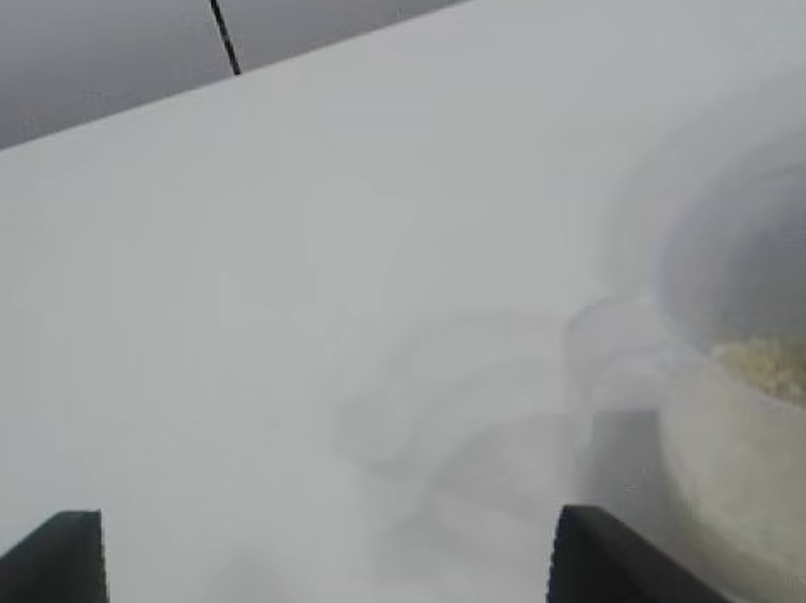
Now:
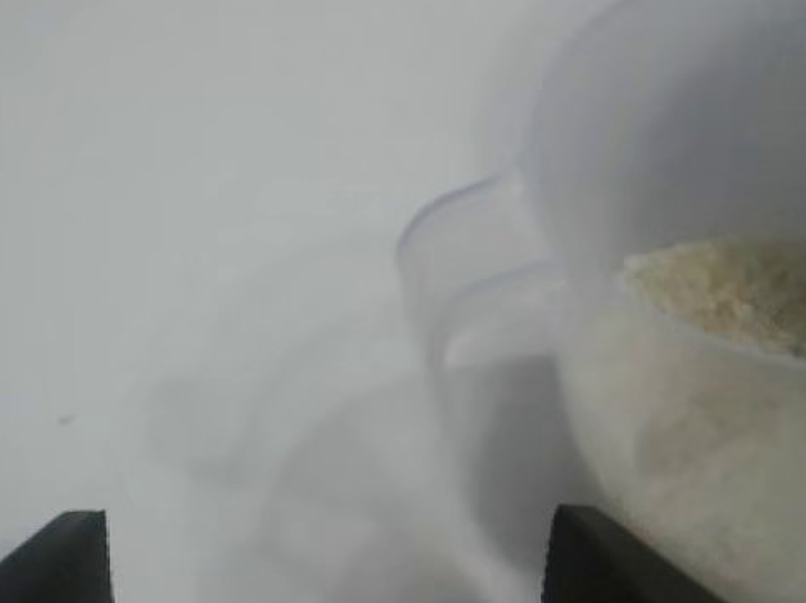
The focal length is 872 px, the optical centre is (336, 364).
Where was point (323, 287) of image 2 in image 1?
[483, 342]
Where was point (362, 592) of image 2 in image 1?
[506, 555]
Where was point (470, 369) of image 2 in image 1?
[593, 412]
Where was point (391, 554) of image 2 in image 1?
[527, 533]
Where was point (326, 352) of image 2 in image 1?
[485, 389]
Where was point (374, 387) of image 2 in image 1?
[519, 418]
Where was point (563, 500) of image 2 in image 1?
[655, 509]
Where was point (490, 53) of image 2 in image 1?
[623, 175]
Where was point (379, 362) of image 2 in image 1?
[524, 400]
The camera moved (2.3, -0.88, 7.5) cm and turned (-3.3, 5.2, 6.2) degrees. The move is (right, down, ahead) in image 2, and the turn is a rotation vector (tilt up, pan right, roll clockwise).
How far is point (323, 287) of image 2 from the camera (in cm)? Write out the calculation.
Same point in image 1: (483, 342)
Lens distortion: small
Without the rotation = (483, 342) rotated by (3.3, -5.2, -6.2) degrees = (397, 281)
Shift in x = 397 - 323 = 74 px
Pixels from centre = 397 - 336 = 61 px
Depth = (focal length * move right - pixels from centre * move ahead) / shift = (872 * 2.3 - 61 * 7.5) / 74 = (2005.6 - 457.5) / 74 = 1548.1 / 74 = 20.9 cm
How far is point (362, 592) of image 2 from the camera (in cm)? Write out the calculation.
Same point in image 1: (506, 555)
Lens distortion: small
Without the rotation = (506, 555) rotated by (3.3, -5.2, -6.2) degrees = (440, 486)
Shift in y = 486 - 592 = -106 px
Pixels from centre = 486 - 364 = 122 px
Depth = (focal length * move down - pixels from centre * move ahead) / shift = (872 * (-0.88) - 122 * 7.5) / (-106) = (-767.36 - 915) / (-106) = -1682.36 / (-106) = 15.9 cm
